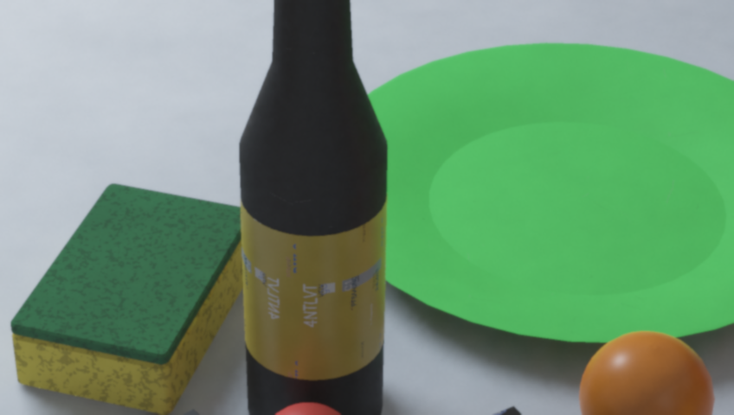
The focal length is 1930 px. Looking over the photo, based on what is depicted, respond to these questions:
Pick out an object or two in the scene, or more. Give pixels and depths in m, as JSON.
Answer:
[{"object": "sponge", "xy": [131, 299], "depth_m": 0.855}]

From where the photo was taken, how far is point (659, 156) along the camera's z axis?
1007mm

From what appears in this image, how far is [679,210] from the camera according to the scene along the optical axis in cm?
96.9

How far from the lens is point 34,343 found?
843 millimetres

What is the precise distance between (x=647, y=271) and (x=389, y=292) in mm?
125

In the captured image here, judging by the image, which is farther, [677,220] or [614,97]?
[614,97]

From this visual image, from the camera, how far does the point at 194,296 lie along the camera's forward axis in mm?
858

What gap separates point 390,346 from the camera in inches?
34.91

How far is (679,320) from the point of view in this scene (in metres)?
0.878

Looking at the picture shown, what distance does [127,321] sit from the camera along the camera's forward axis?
2.766 ft

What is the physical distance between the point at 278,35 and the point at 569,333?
21.8 centimetres

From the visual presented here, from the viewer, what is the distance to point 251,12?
44.59 inches

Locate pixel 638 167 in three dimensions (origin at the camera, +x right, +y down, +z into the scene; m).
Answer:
(0.141, -0.021, 0.999)

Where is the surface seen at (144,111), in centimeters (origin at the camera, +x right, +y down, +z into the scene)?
(-12.0, -5.2, 104.5)

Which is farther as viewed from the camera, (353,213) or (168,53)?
(168,53)

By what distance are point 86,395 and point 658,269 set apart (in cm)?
28.1

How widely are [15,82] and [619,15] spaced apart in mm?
353

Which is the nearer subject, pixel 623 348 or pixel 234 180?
pixel 623 348
